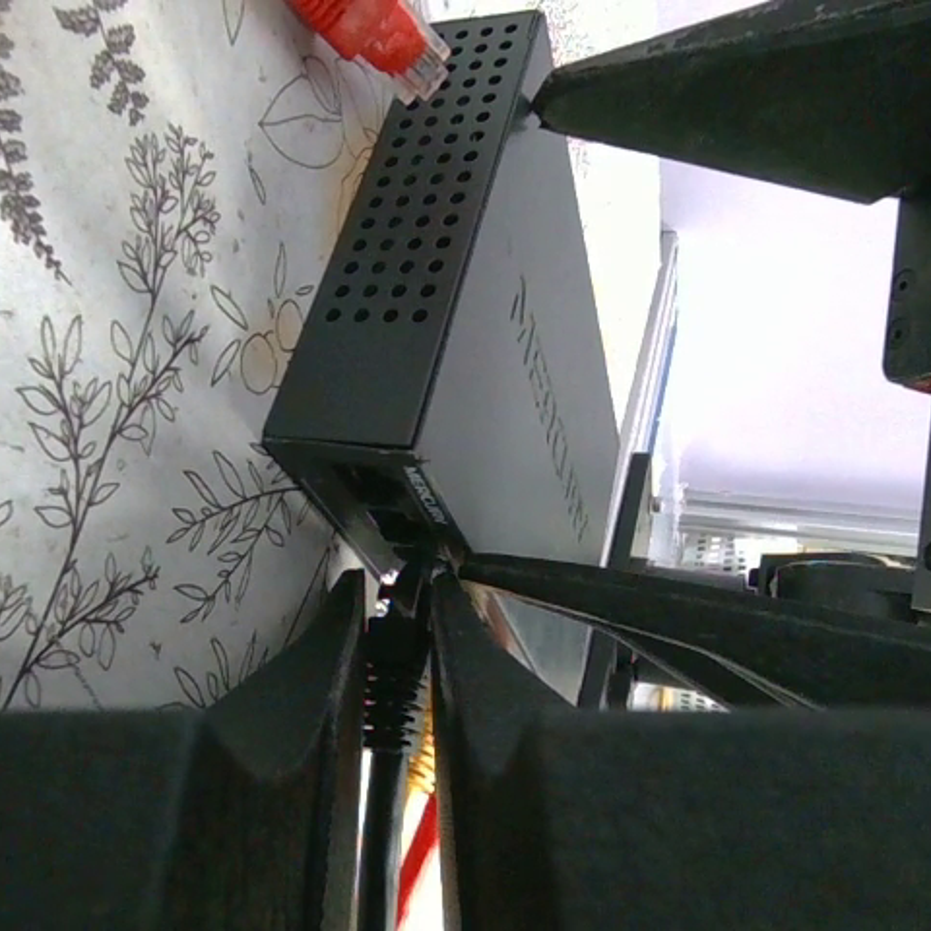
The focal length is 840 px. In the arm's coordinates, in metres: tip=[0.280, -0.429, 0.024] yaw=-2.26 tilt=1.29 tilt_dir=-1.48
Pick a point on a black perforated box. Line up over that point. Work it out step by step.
Black perforated box: at (441, 421)
Spot straight below the gripper: (401, 579)
Error right in the picture ~ -0.016 m, after correcting for the viewing angle (in raw pixels, the point is right of the landing spot)
Error up in the picture ~ 0.029 m
Picture right, in the arm's axes = (cos(yaw), sin(yaw)) = (cos(-2.26), sin(-2.26)) = (-0.636, -0.772)
Picture up, in the arm's axes = (-sin(yaw), cos(yaw)) = (0.772, -0.636)
Move = error right * picture right + error up * picture up = -0.016 * (-0.636, -0.772) + 0.029 * (0.772, -0.636) = (0.033, -0.006) m
New position = tip + move = (0.280, -0.429) + (0.033, -0.006) = (0.313, -0.435) m
Distance to move = sqrt(0.033**2 + (-0.006)**2) = 0.034 m
Lined up to begin with (within 0.02 m)? 0.034 >= 0.02, so no
